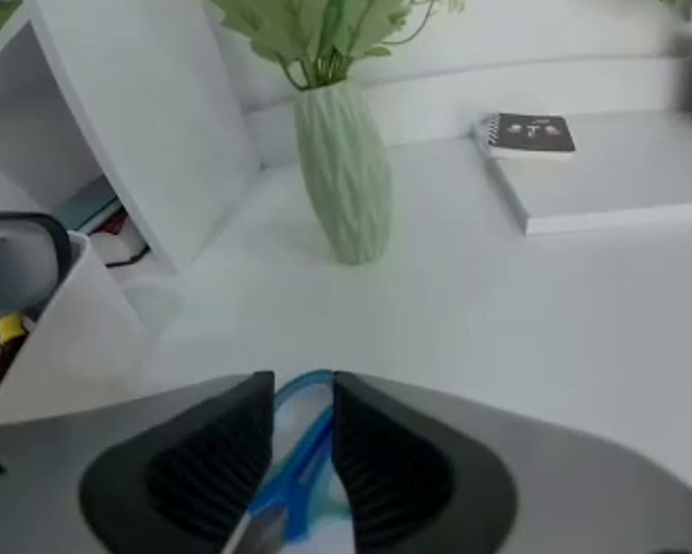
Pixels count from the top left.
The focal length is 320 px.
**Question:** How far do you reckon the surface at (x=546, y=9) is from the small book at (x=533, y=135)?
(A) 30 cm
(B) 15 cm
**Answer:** B

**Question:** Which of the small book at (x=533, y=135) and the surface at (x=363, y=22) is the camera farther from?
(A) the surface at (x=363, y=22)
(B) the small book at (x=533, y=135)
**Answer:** B

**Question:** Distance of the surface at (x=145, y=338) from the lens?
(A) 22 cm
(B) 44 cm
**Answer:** A

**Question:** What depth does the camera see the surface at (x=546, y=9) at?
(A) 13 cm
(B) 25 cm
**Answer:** B

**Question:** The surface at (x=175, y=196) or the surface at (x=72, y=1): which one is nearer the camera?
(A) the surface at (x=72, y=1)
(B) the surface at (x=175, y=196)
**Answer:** A

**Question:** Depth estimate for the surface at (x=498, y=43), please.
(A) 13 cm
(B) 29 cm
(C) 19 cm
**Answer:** B

